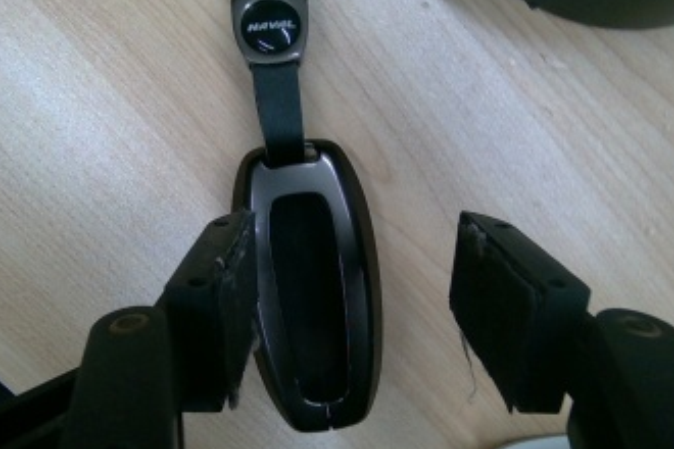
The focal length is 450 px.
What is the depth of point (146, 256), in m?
0.138
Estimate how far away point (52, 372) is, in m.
0.141
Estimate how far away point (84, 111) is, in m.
0.130
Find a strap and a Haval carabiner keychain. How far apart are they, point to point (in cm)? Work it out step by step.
Strap: at (276, 80), depth ≈ 11.8 cm
Haval carabiner keychain: at (297, 188), depth ≈ 12.1 cm
Difference across the image ≈ 2.9 cm
Depth difference = 12.1 - 11.8 = 0.3 cm
Straight-line distance = √(difference across the image² + depth difference²) = √(2.9² + 0.3²) = 2.9 cm
